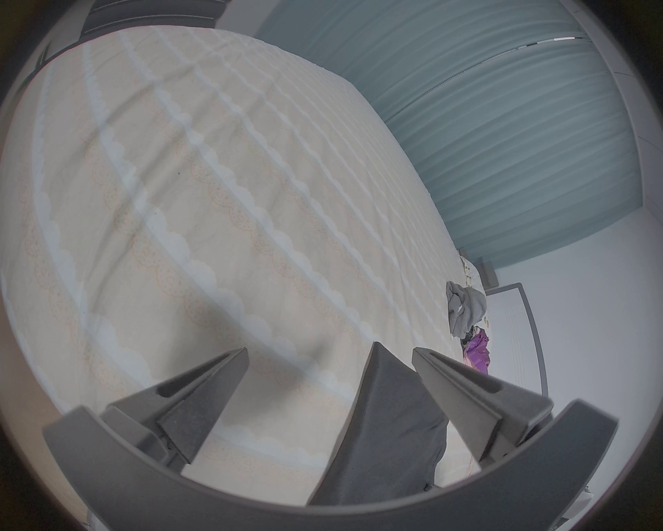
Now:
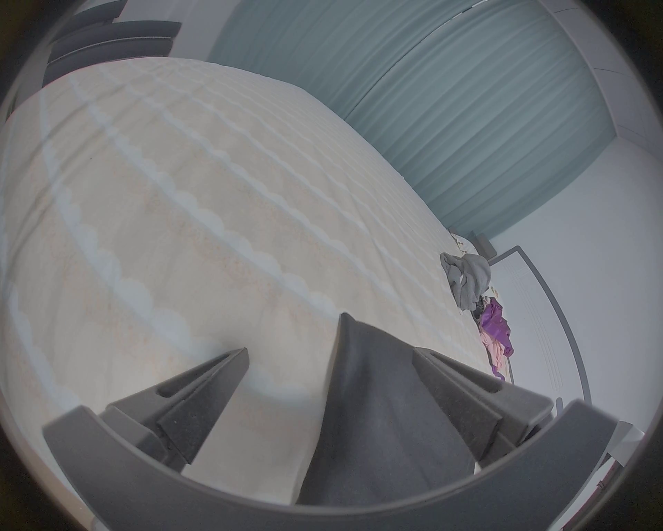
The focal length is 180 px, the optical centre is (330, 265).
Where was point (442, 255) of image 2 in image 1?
[448, 283]
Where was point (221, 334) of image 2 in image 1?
[313, 352]
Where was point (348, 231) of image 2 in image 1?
[386, 267]
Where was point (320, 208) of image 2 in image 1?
[370, 246]
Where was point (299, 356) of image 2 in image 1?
[351, 365]
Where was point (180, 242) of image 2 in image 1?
[285, 284]
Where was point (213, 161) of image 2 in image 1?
[297, 196]
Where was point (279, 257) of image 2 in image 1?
[345, 294]
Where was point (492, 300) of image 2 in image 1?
[481, 331]
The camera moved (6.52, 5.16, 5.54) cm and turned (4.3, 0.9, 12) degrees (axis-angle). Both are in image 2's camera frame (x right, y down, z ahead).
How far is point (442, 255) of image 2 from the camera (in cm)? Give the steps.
Same point in image 1: (448, 283)
Lens distortion: too large to triangulate
Estimated depth: about 53.7 cm
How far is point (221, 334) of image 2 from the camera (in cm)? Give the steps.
Same point in image 1: (313, 352)
Lens distortion: too large to triangulate
Estimated depth: about 9.3 cm
